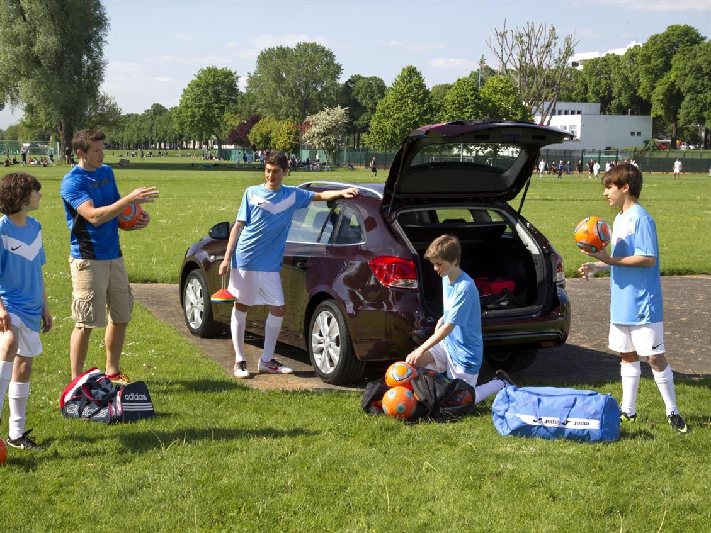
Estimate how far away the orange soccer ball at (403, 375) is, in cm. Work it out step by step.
Edges: (385, 375), (417, 375)
Physical span ≈ 22.2 cm
Apparent span = 417 - 385 = 32 px
Focal length ≈ 850 px
Depth = focal length × physical span / apparent span = 850 × 22.2 / 32 = 589.7 cm
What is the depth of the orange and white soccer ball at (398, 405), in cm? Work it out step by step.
Edges: (380, 403), (417, 403)
Physical span ≈ 24.5 cm
Apparent span = 417 - 380 = 37 px
Depth = focal length × physical span / apparent span = 850 × 24.5 / 37 = 562.8 cm
